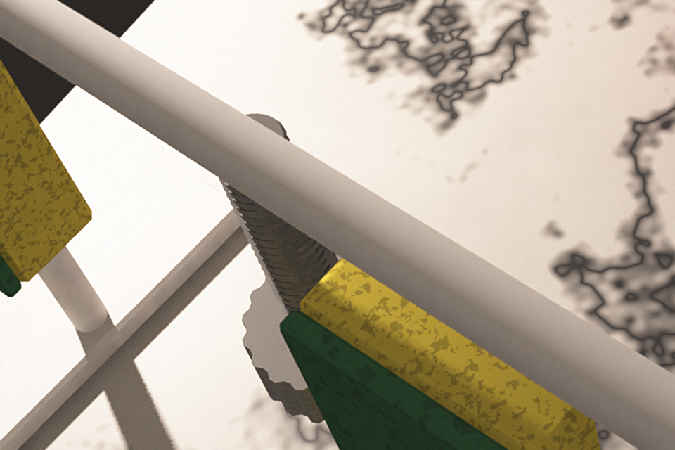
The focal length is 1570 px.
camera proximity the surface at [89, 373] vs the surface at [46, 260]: the surface at [46, 260]
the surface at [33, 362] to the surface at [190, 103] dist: 12.5 inches
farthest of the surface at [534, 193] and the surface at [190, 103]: the surface at [534, 193]
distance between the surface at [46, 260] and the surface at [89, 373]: 5.9 inches
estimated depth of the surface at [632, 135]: 26.2 inches
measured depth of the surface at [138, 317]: 26.0 inches
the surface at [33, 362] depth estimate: 25.7 inches
